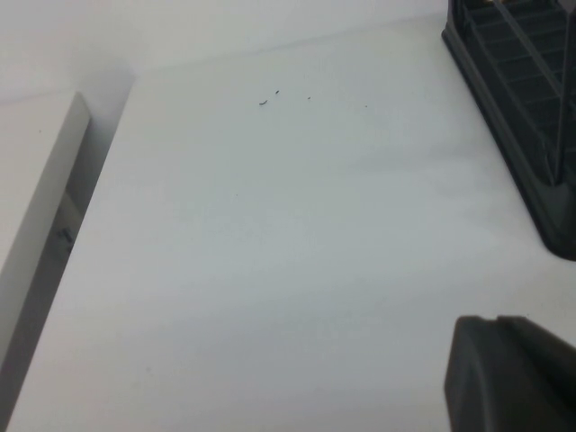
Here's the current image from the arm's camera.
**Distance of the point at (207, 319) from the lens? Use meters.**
0.325 meters

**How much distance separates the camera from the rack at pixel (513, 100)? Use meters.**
0.375 meters

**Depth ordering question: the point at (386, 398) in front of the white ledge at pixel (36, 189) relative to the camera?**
Yes

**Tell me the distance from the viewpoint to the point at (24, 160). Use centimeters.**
50.7 centimeters

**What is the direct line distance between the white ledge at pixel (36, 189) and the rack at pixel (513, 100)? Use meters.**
0.384 meters

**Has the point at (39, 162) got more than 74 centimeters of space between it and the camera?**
No

